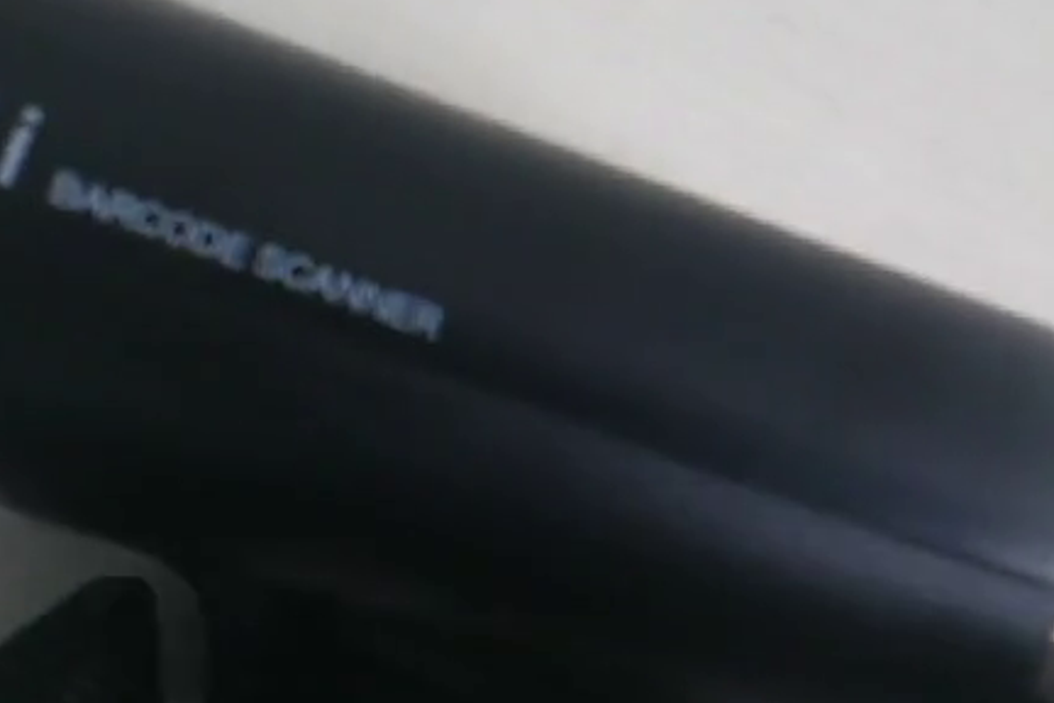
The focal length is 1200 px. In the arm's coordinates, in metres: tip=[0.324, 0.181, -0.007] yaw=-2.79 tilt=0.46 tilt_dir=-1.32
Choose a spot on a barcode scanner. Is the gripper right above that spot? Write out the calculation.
Barcode scanner: pixel (545, 472)
Where the gripper would land: (523, 653)
Gap right in the image: about -0.002 m
Gap up in the image: about 0.019 m
Image right, in the arm's axes = (cos(yaw), sin(yaw)) = (cos(-2.79), sin(-2.79)) = (-0.939, -0.344)
Image up, in the arm's axes = (-sin(yaw), cos(yaw)) = (0.344, -0.939)
Move = gap right * image right + gap up * image up = -0.002 * (-0.939, -0.344) + 0.019 * (0.344, -0.939) = (0.008, -0.017) m
New position = tip + move = (0.324, 0.181) + (0.008, -0.017) = (0.332, 0.164) m
Length of the move = sqrt(0.008^2 + (-0.017)^2) = 0.019 m
Lined up (within 0.02 m)? 0.019 < 0.02, so yes
